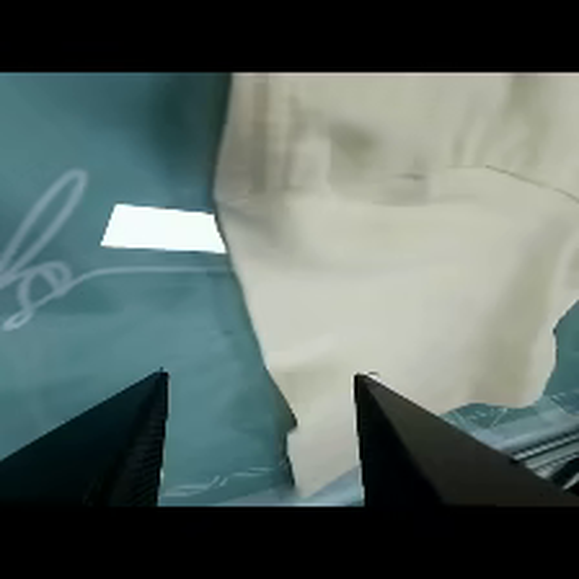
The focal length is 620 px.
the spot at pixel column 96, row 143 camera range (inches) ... 5.6
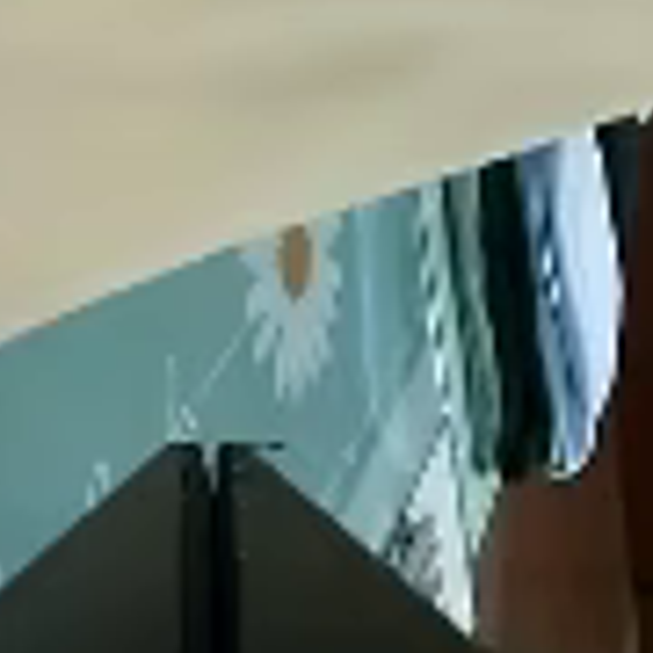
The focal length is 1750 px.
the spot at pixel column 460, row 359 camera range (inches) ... 39.2
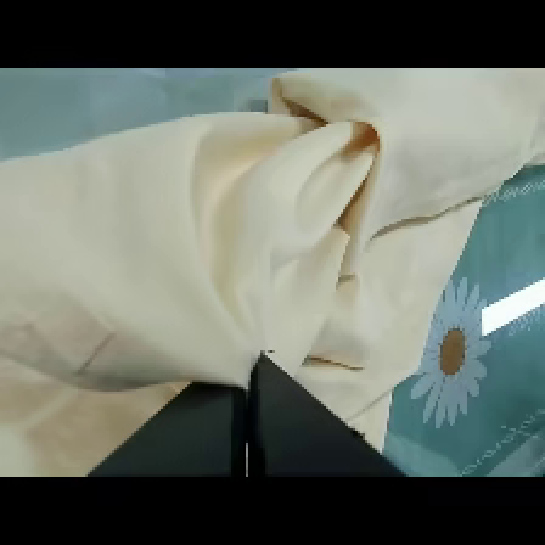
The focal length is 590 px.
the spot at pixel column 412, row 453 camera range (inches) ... 17.7
